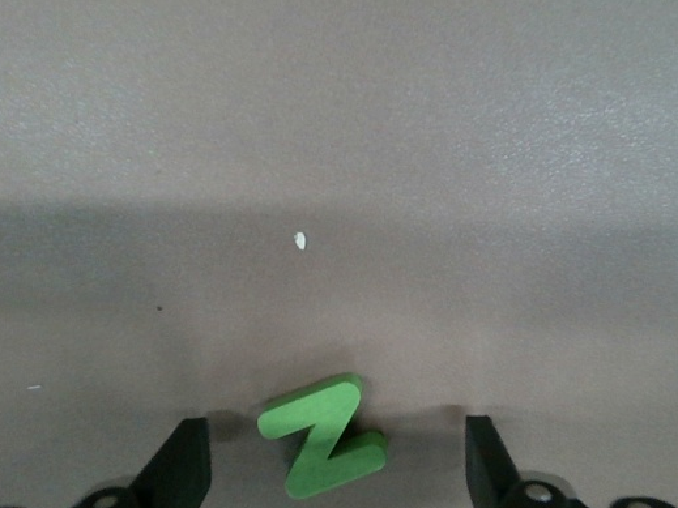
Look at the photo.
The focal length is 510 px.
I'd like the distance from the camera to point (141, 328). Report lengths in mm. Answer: The camera is 157 millimeters from point (141, 328).
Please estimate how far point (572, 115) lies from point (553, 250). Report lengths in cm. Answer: 4.0 centimeters
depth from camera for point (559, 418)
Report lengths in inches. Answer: 6.1 inches.
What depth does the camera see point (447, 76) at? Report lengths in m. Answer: Point (447, 76) sits about 0.145 meters away.
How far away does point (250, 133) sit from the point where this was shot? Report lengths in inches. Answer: 5.9 inches.
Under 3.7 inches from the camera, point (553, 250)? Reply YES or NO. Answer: NO.
